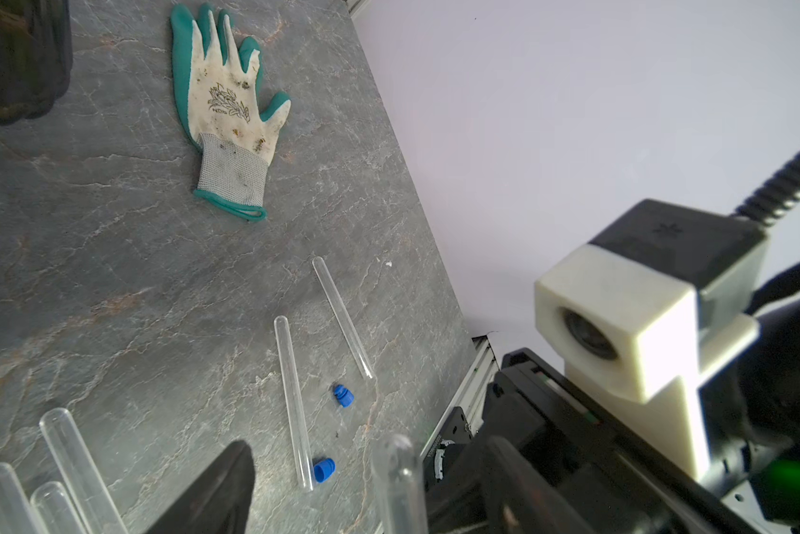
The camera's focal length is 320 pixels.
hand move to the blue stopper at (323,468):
left by 3cm, down by 20cm, forward by 13cm
